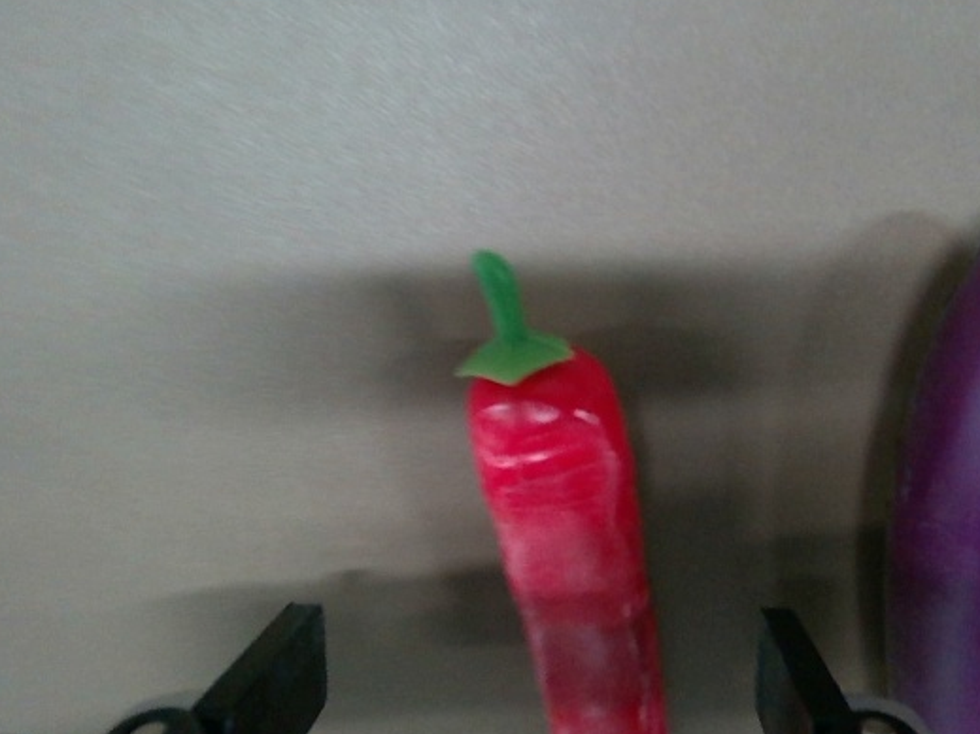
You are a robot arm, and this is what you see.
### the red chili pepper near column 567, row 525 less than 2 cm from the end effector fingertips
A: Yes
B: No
B: No

